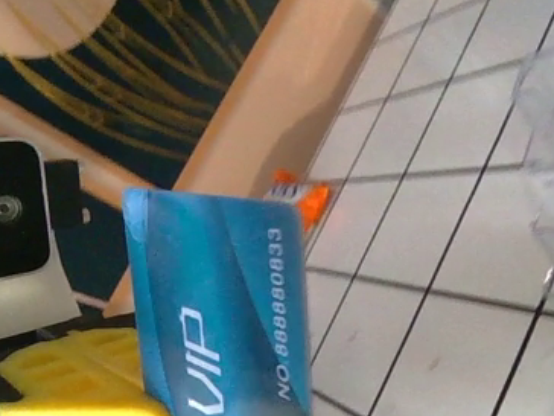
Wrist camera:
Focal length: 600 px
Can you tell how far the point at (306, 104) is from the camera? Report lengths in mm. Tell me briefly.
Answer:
Close to 818 millimeters.
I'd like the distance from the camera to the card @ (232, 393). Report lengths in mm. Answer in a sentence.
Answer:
Its depth is about 102 millimeters.
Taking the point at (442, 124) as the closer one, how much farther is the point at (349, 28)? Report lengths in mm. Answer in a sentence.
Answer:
The point at (349, 28) is farther by 326 millimeters.
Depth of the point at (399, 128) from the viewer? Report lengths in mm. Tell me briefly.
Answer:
579 millimeters from the camera.
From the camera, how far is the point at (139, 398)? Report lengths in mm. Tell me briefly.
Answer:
126 millimeters.
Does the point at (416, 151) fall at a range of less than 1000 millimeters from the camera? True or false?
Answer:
True
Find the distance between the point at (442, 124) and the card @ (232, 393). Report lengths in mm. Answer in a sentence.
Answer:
It comes to 456 millimeters.
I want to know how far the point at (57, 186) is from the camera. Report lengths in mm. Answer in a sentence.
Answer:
Its depth is about 196 millimeters.
